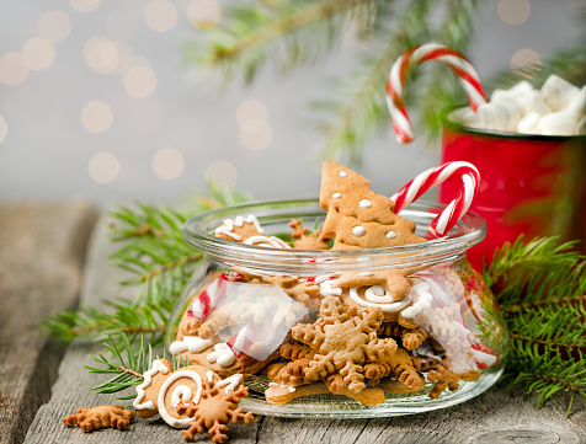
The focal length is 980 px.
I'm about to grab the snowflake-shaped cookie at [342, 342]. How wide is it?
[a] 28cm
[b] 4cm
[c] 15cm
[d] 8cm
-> b
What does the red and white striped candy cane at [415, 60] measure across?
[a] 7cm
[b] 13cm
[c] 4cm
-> c
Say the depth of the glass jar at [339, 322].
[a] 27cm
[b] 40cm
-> b
